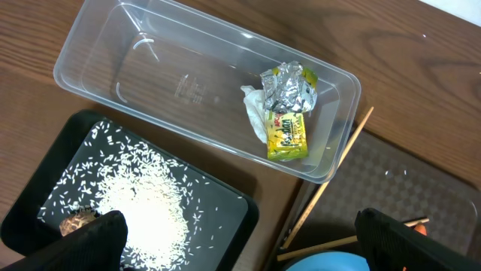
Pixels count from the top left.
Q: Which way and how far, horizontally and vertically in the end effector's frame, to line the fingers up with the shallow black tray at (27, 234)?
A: 27.7 cm left, 17.9 cm down.
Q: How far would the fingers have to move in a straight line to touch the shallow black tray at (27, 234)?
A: 36.4 cm.
